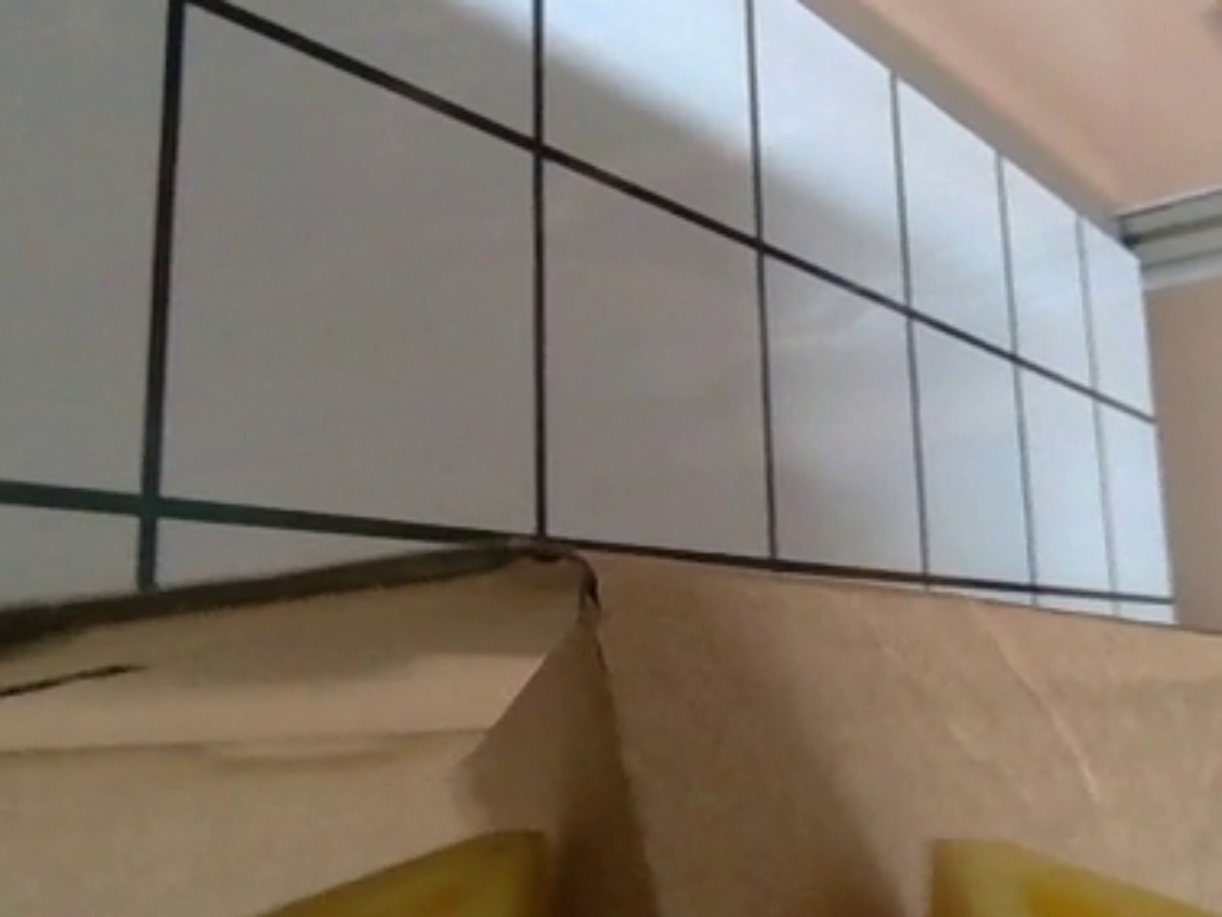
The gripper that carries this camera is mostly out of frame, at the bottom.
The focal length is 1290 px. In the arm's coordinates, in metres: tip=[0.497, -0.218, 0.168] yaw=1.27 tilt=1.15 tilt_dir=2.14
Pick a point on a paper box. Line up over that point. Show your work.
Paper box: at (1080, 720)
Spot straight below the gripper: (737, 898)
Gap right in the picture ~ 0.054 m
Gap up in the picture ~ 0.017 m
Picture right, in the arm's axes = (cos(yaw), sin(yaw)) = (cos(1.27), sin(1.27)) = (0.296, 0.955)
Picture up, in the arm's axes = (-sin(yaw), cos(yaw)) = (-0.955, 0.296)
Move = gap right * picture right + gap up * picture up = 0.054 * (0.296, 0.955) + 0.017 * (-0.955, 0.296) = (0.000, 0.057) m
Target = tip + move = (0.497, -0.218) + (0.000, 0.057) = (0.497, -0.161) m
Distance to move = sqrt(0.000**2 + 0.057**2) = 0.057 m
Lined up before the move (within 0.02 m)? 0.057 >= 0.02, so no
